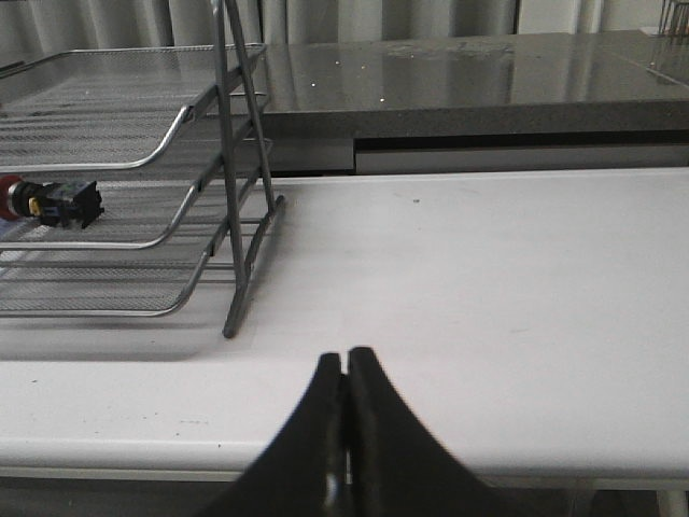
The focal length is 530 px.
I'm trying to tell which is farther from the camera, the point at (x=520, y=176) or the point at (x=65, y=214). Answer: The point at (x=520, y=176), it's more distant.
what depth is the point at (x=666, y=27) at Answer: 111.1 cm, roughly.
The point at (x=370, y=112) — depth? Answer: About 70.7 cm from the camera.
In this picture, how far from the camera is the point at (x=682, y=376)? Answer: I'd estimate 38.9 cm.
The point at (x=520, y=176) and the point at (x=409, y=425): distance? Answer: It comes to 69.0 cm.
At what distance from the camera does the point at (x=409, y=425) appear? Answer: Somewhere near 8.1 cm.
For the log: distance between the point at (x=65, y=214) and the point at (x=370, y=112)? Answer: The distance is about 41.1 cm.
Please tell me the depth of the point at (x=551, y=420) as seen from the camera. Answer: The camera is 35.9 cm from the point at (x=551, y=420).
